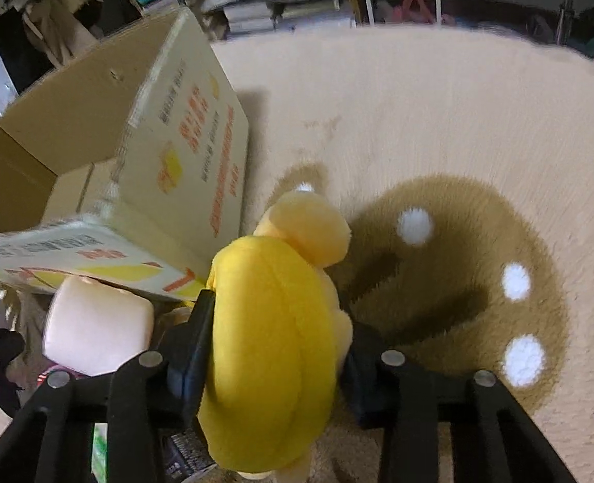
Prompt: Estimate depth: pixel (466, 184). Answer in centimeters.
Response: approximately 17.4 centimeters

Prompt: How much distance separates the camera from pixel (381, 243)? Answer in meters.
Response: approximately 0.175 meters

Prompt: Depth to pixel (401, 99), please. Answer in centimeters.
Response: approximately 21.6 centimeters

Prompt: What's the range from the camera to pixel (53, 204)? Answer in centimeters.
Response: approximately 26.3 centimeters

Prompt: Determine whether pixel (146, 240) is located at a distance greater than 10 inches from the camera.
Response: no

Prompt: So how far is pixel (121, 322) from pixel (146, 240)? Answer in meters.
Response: approximately 0.051 meters

